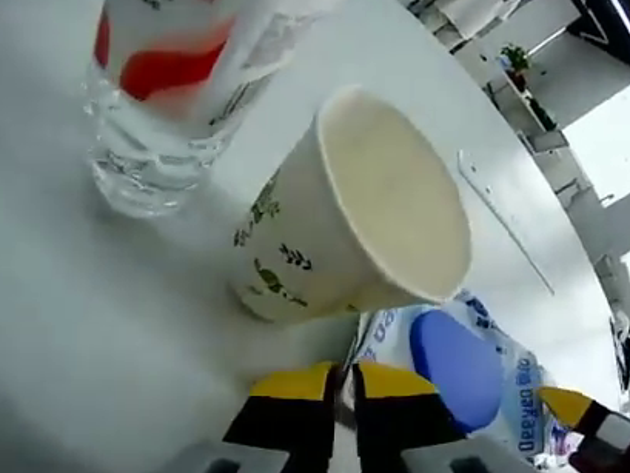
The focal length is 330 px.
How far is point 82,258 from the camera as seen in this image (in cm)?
10.1

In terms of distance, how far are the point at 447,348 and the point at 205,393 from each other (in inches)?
5.66

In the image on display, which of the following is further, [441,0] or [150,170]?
[441,0]

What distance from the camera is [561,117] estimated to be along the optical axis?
3411mm

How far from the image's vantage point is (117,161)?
8.6cm

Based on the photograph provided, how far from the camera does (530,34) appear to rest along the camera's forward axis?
12.483ft

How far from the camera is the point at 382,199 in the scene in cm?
12.4

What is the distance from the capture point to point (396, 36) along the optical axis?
18.41 inches

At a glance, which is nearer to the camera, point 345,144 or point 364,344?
point 345,144

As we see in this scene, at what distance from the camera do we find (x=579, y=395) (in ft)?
0.535

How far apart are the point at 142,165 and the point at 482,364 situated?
9.16 inches

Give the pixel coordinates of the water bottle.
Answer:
(190,40)

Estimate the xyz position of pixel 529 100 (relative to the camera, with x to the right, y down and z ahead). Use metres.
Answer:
(2.239, -1.427, 2.674)

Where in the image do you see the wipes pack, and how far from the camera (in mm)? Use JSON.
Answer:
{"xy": [469, 370], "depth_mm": 185}

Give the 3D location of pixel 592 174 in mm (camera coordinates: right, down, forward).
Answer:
(3062, -656, 2594)

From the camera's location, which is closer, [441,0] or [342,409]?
[342,409]

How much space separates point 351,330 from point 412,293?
0.094m

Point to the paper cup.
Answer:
[361,224]

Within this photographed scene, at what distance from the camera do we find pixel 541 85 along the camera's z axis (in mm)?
4116

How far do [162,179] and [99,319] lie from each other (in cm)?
5.7
